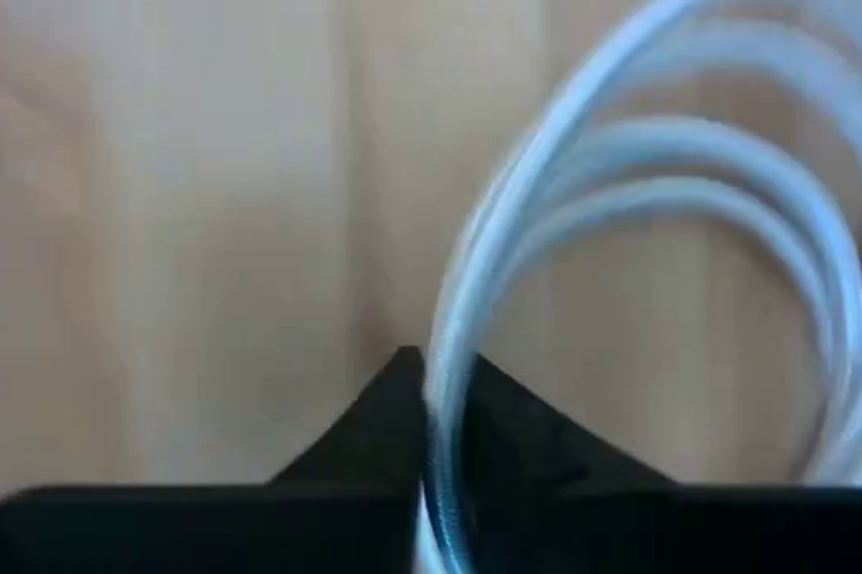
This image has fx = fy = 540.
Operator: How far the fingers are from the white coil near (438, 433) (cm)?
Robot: 2
